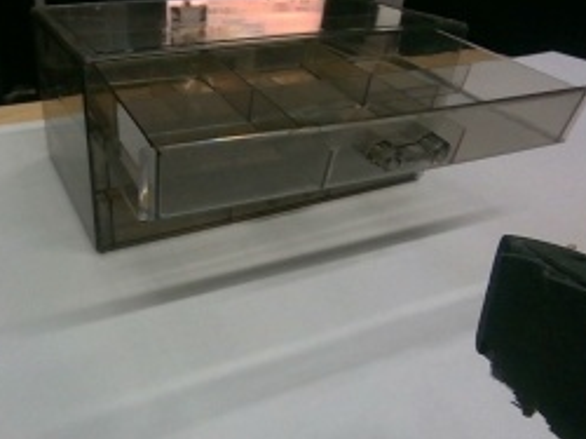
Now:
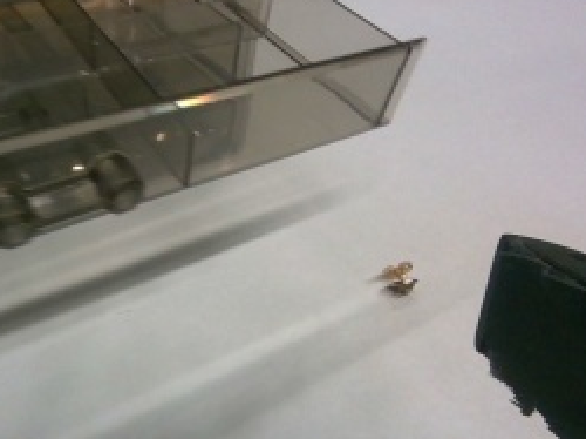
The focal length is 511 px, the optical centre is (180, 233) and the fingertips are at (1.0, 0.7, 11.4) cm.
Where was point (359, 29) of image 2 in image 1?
[541, 81]
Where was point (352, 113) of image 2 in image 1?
[536, 134]
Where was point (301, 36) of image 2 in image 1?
[489, 90]
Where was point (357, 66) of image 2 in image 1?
[539, 101]
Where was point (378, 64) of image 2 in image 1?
[558, 100]
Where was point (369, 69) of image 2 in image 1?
[549, 103]
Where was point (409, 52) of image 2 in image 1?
[585, 92]
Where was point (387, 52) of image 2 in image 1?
[566, 92]
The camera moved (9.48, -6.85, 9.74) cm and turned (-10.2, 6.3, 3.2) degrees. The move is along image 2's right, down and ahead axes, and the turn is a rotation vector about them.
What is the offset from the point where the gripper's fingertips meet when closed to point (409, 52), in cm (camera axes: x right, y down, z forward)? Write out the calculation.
Same point in image 1: (585, 92)
Lens distortion: small
With the camera's turn undone = (585, 92) rotated by (10.2, -6.3, -3.2) degrees = (513, -18)
Disparity in x = 513 − 409 = 104 px
Pixels from centre = 513 − 180 = 333 px
Depth = (focal length × move right − pixels from centre × move ahead) / disparity = (511 × 9.48 − 333 × 9.74) / 104 = (4844.28 − 3243.42) / 104 = 1600.86 / 104 = 15.4 cm
Right of the camera = (x − centre x) × depth / focal length = (409 − 180) × 15.4 / 511 = 6.9 cm
Down from the camera = (y − centre y) × depth / focal length = (52 − 233) × 15.4 / 511 = -5.5 cm
Offset = (right, down, depth) − fingertips = (6.9, -5.5, 15.4) − (1.0, 0.7, 11.4) = (5.9, -6.2, 4.0) cm
Would the fingertips close on that exact spot? no
